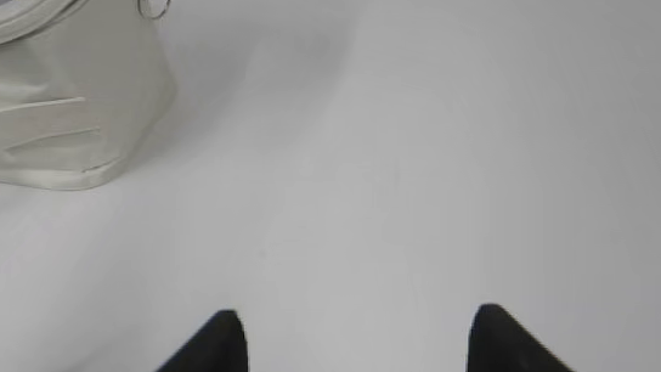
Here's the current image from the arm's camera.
Question: Would a small move of the gripper to the camera's right take it farther from the strap near (5, 127)?
Answer: Yes

Question: If a plan requires the strap near (5, 127) to be right of the gripper in the camera view, is that requirement met?
Answer: No

Question: Suppose the image is mirrored so that its left and right trade places. Is the bag near (75, 83) then on the right or left side?
Answer: Right

